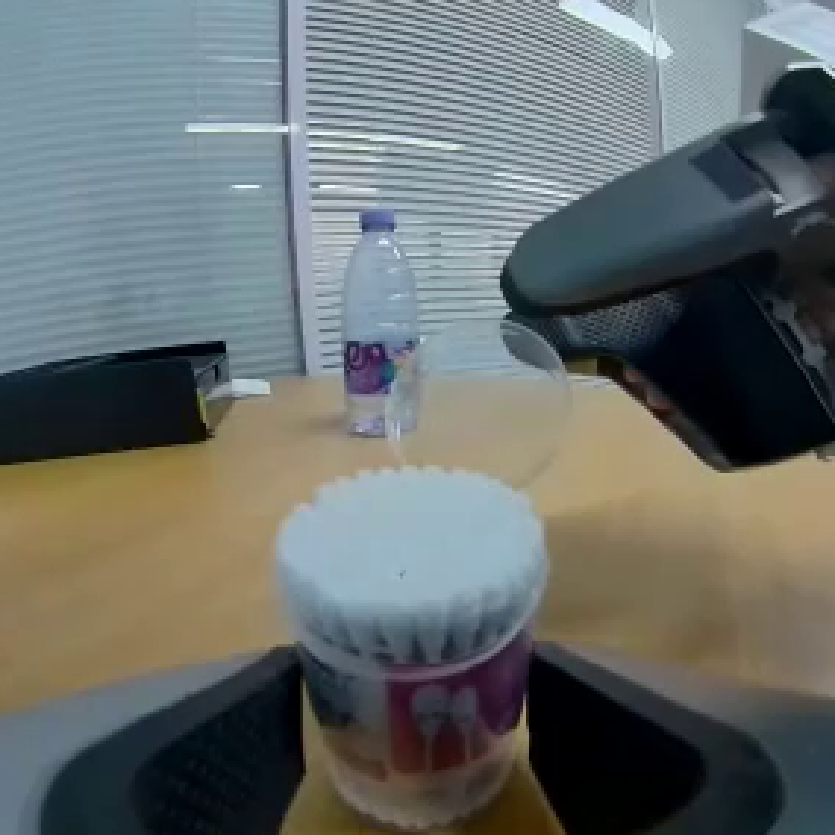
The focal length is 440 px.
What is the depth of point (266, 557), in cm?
21.4
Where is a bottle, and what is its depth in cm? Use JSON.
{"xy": [380, 286], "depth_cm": 36.4}
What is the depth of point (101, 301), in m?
0.635
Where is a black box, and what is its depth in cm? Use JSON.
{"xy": [113, 401], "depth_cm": 36.5}
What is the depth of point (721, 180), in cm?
9.5
